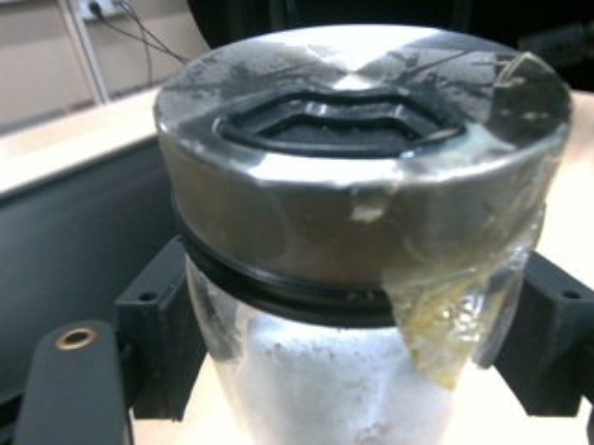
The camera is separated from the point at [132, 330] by 7.3 cm.
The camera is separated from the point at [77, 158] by 31.3 cm.
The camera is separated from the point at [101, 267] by 19.6 cm.
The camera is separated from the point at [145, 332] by 7.2 cm.
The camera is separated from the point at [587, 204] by 22.4 cm.
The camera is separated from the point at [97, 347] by 6.5 cm.
